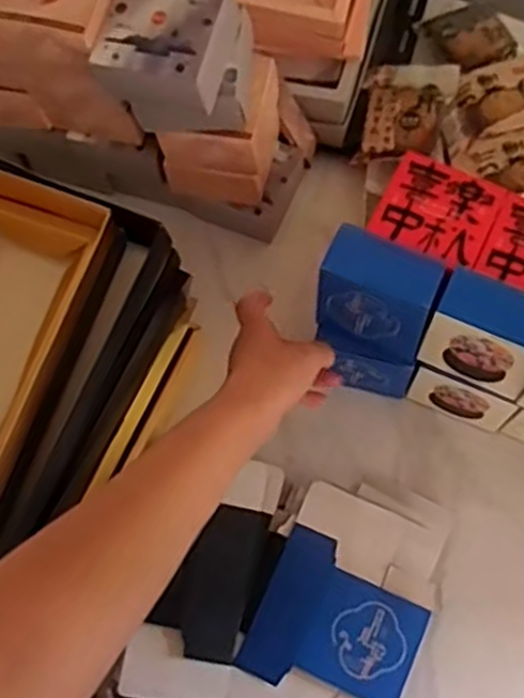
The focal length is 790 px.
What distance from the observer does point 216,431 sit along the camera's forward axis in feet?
1.637

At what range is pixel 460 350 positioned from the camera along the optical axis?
589 millimetres

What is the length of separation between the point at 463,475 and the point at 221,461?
0.951 feet

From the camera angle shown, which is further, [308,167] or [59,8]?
[308,167]

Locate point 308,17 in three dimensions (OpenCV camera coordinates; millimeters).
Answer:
(41, -288, 687)

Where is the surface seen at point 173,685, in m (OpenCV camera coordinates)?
(-0.070, 0.267, 0.623)

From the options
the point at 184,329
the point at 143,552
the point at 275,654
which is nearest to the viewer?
the point at 143,552

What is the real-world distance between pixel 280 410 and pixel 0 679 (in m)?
0.238

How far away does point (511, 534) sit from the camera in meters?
0.692

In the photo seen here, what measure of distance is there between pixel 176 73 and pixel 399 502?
396mm

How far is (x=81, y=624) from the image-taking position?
419mm

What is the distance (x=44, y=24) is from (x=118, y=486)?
335 mm

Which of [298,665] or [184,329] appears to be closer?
[298,665]

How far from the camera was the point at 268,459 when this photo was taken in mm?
707

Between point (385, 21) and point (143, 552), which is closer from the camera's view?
point (143, 552)

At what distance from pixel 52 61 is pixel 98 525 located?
0.355 m

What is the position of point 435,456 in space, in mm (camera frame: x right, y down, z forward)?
(154, 96, 695)

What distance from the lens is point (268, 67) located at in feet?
2.184

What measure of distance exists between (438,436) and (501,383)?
10.3cm

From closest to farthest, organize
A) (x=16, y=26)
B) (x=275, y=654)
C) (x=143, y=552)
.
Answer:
1. (x=143, y=552)
2. (x=16, y=26)
3. (x=275, y=654)

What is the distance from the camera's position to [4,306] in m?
0.633

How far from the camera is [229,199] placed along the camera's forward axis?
2.399 feet

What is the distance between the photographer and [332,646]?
626 millimetres
